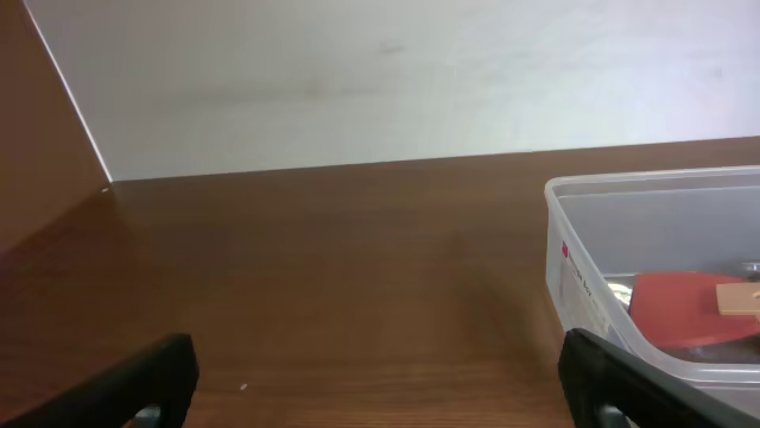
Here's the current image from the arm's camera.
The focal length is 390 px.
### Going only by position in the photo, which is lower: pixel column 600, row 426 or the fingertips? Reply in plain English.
Pixel column 600, row 426 is lower in the photo.

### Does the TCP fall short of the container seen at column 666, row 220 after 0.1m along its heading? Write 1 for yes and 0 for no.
1

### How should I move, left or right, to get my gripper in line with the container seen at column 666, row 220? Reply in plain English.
I'm going with right.

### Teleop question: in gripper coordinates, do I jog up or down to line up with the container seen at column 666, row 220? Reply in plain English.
It's down.

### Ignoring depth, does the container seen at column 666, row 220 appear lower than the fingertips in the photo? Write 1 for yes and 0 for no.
0.

